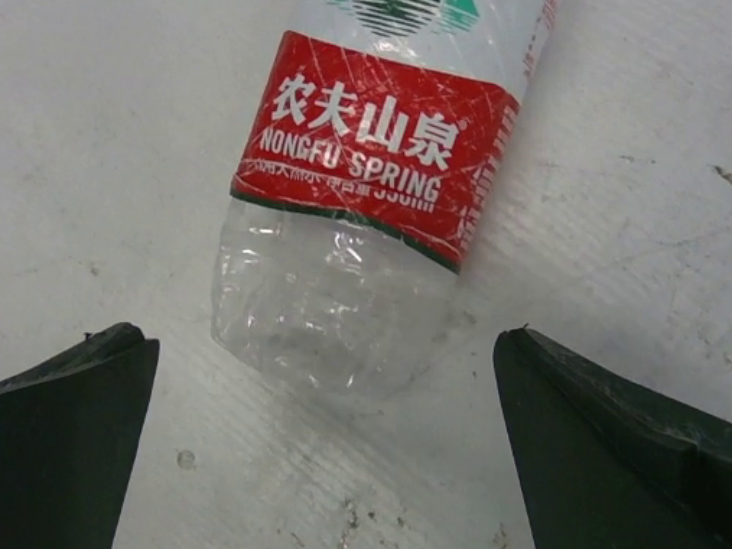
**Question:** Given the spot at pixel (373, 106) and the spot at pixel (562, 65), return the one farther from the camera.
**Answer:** The spot at pixel (562, 65).

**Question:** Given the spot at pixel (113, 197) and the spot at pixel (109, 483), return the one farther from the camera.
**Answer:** The spot at pixel (113, 197).

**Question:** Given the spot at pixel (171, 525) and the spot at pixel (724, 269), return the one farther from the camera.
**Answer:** The spot at pixel (171, 525).

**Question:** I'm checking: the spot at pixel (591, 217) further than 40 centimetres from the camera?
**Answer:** No.

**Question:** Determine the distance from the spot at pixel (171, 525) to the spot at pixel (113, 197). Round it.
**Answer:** 12 centimetres.

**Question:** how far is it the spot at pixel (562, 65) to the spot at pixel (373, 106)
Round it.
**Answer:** 8 centimetres.

